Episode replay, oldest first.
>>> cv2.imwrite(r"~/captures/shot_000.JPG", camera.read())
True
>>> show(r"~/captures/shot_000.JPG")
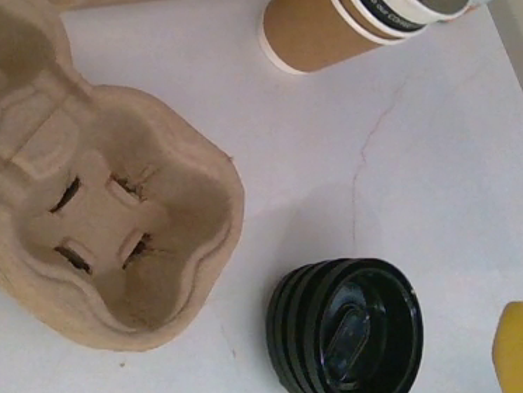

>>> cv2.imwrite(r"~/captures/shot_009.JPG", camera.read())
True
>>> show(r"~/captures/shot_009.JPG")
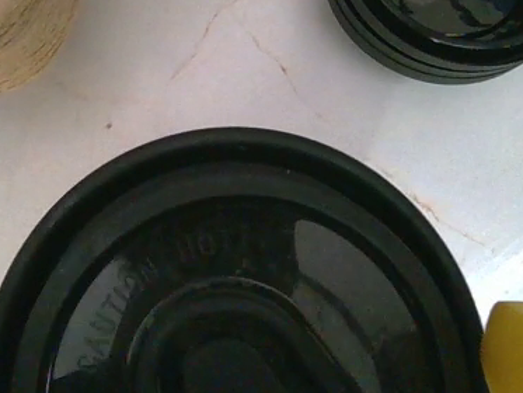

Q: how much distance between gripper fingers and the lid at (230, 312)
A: 0.7 cm
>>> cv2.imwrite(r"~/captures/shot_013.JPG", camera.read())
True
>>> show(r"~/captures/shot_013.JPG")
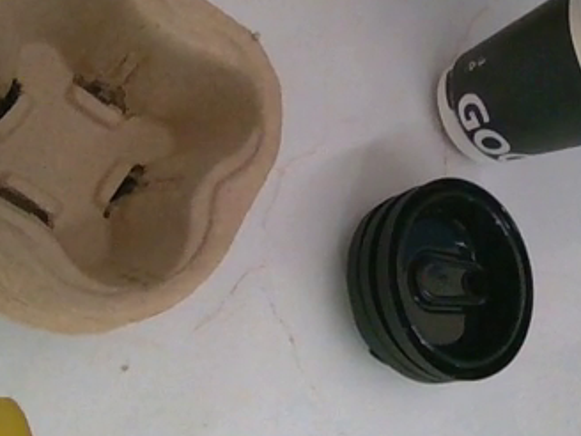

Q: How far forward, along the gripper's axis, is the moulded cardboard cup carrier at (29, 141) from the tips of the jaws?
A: 13.2 cm
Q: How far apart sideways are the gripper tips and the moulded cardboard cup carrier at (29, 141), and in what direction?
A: left: 10.9 cm
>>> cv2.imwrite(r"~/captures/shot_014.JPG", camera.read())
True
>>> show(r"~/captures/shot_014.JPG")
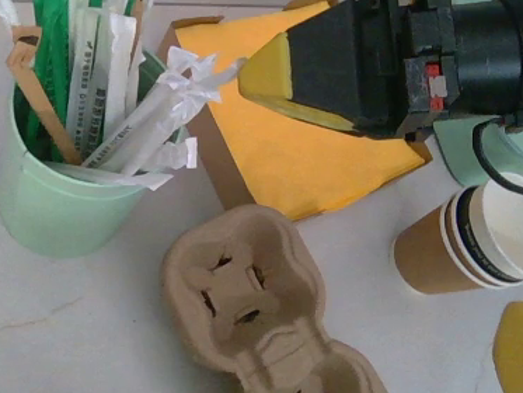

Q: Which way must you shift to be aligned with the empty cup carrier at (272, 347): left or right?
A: right
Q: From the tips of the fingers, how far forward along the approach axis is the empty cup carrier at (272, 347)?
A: 20.1 cm
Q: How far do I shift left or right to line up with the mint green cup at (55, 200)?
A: left: 9.3 cm
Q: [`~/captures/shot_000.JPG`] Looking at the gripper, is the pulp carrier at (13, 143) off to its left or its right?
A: left
